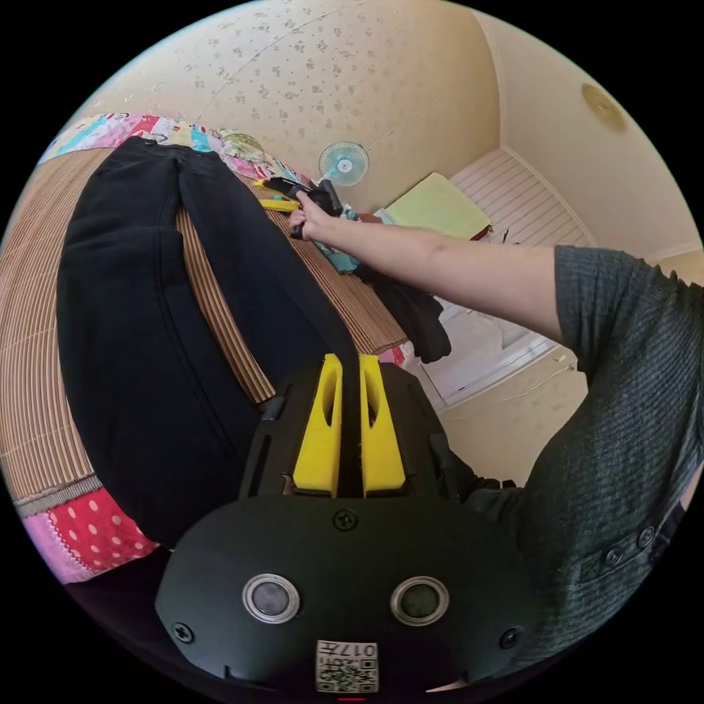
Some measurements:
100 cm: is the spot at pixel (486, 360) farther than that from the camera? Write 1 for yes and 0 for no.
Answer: 1
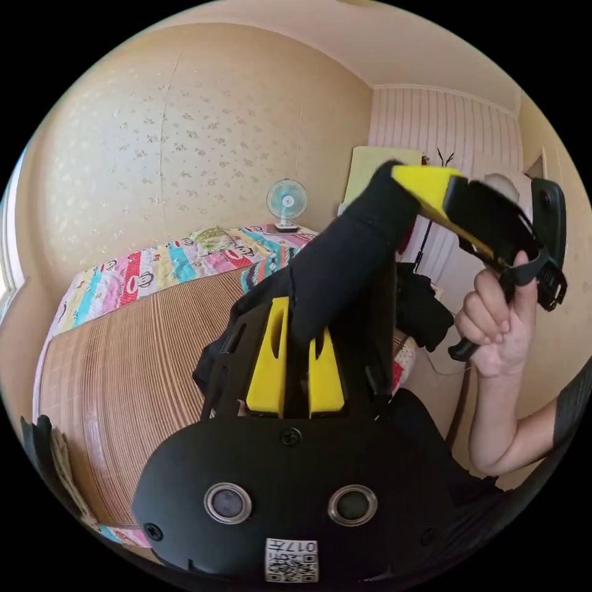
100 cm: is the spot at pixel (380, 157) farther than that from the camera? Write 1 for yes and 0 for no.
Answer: 1
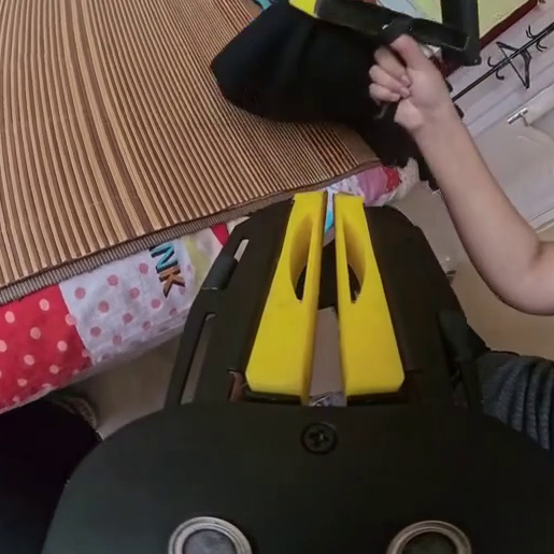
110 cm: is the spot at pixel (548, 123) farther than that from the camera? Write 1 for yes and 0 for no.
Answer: 1
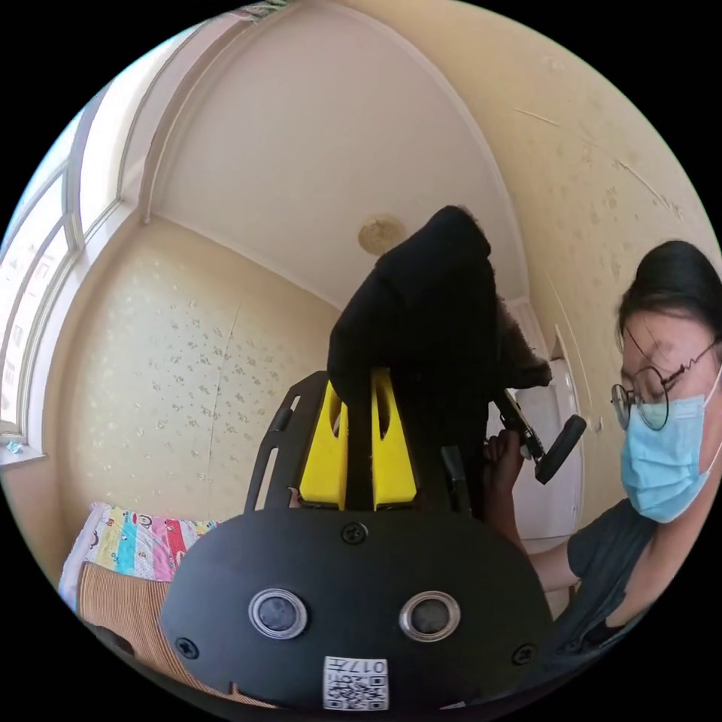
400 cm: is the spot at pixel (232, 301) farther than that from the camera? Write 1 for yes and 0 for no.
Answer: 0
